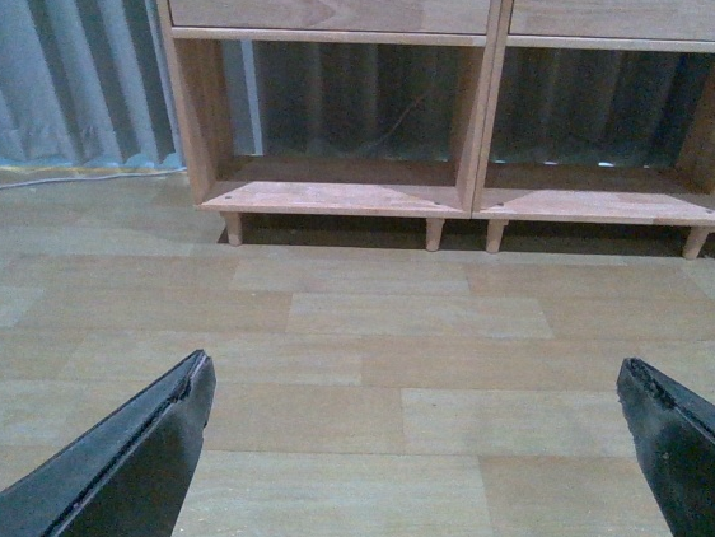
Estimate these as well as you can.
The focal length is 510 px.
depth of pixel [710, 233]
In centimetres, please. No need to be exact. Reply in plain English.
From the viewpoint of this photo, pixel [710, 233] is 121 centimetres away.
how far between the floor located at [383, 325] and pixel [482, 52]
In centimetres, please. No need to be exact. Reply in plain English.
Pixel [482, 52] lies at a distance from the floor located at [383, 325] of about 53 centimetres.
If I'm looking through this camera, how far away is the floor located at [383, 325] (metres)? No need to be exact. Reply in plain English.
Measured from the camera, the floor located at [383, 325] is 0.92 metres away.
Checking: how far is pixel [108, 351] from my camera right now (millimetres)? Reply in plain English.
The range from the camera to pixel [108, 351] is 853 millimetres.
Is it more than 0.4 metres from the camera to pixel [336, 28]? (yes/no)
Yes.
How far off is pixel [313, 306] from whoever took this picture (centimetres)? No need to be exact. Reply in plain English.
From where the picture was taken, pixel [313, 306] is about 97 centimetres away.
